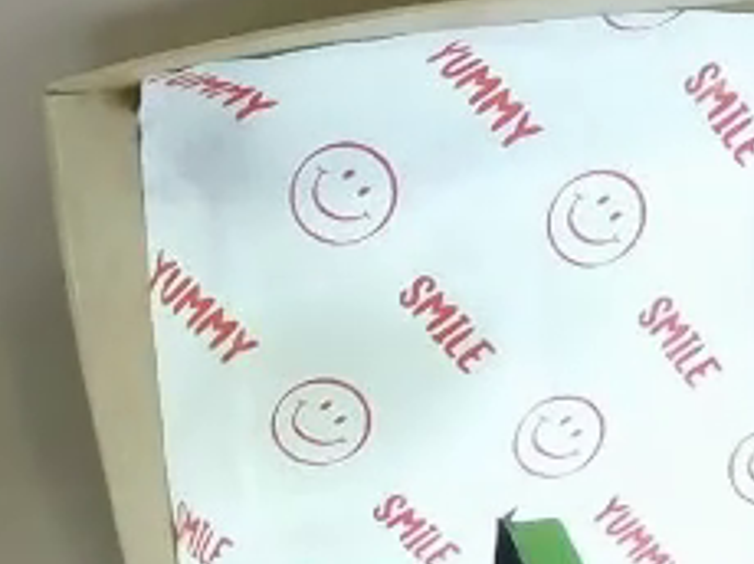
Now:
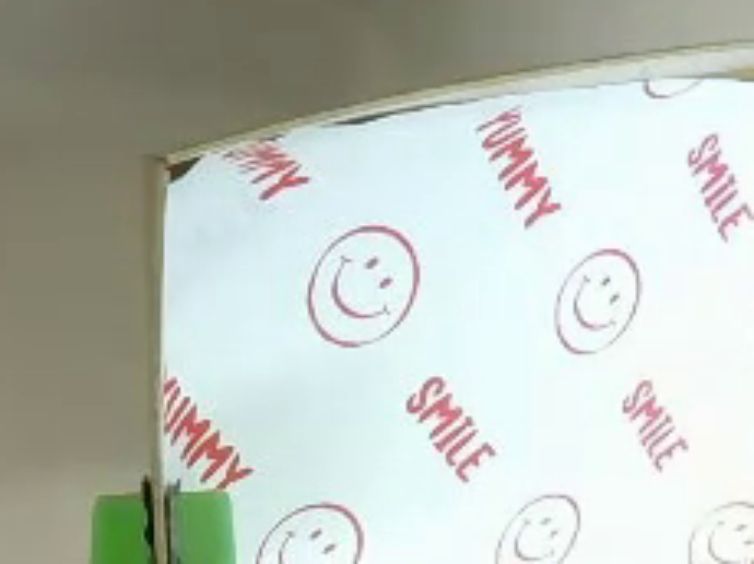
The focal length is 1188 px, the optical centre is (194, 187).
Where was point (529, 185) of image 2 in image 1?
moved
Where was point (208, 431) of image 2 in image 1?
moved
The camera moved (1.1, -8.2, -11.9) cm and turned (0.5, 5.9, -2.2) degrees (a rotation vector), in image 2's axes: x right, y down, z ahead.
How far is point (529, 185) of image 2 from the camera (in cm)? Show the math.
Same point in image 1: it moved, so can't triangulate
Depth ~ 16.0 cm
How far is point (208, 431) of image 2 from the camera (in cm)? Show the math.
Same point in image 1: it moved, so can't triangulate
Depth ~ 15.7 cm
